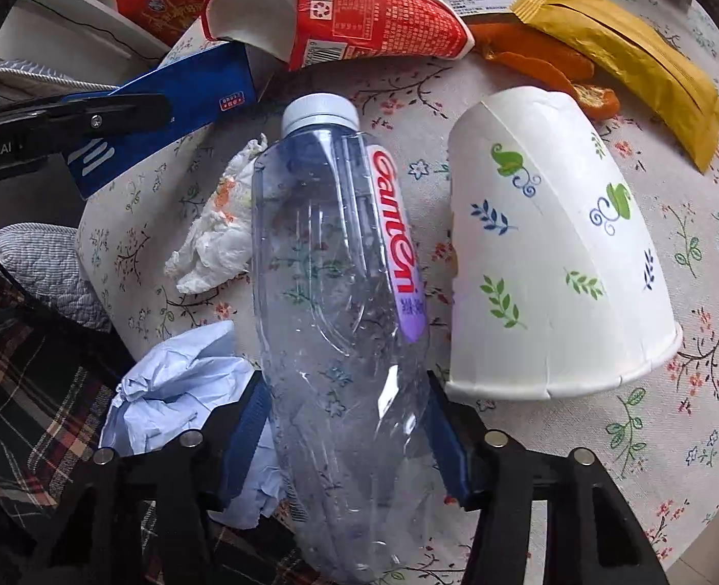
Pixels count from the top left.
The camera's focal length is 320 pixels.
Farther one, point (225, 88) or point (359, 466)?
A: point (359, 466)
B: point (225, 88)
Answer: B
Roughly how far is point (359, 466) from point (217, 437) in the actual scene?
A: 4.1 centimetres
B: 0.9 centimetres
C: 0.4 centimetres
D: 2.0 centimetres
Answer: A
Okay, how far behind point (141, 123) does point (458, 104) sit?
A: 2.4 centimetres
B: 10.3 centimetres
C: 5.0 centimetres
D: 21.3 centimetres
Answer: A
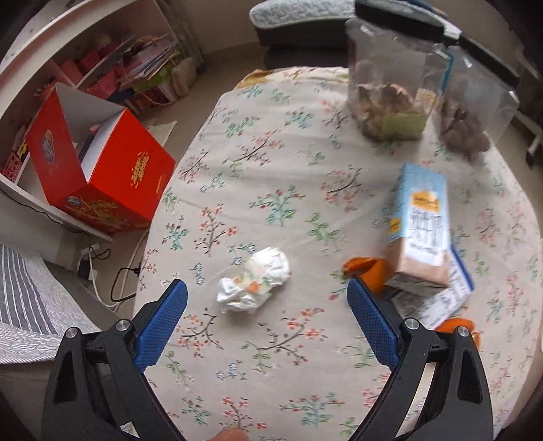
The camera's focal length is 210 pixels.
Farther one, point (111, 123) or point (342, 93)?
A: point (342, 93)
B: point (111, 123)
Answer: B
Roughly how far is point (270, 204) from point (111, 123) in the actual scene?
A: 252.3 centimetres
B: 53.4 centimetres
C: 24.6 centimetres
D: 116.1 centimetres
Answer: B
Okay, how far behind point (210, 378) does point (144, 289) sit?
A: 9.8 centimetres
B: 5.3 centimetres
Answer: B
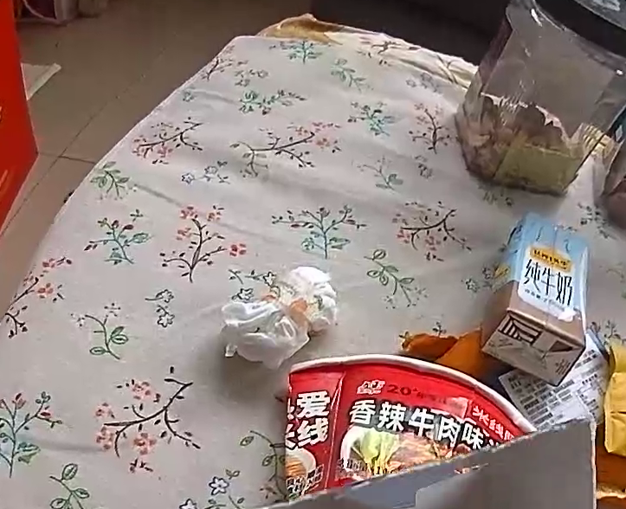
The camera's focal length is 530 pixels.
Farther one, point (542, 125) or point (15, 325)?
A: point (542, 125)
B: point (15, 325)
Answer: A
Roughly how far is point (63, 401) from point (134, 142) in the actual scene?
A: 20.4 centimetres
B: 10.0 centimetres
Answer: A
Okay, how far behind point (370, 417) does point (183, 135) sit?
A: 34.0 centimetres
B: 16.5 centimetres
Answer: B
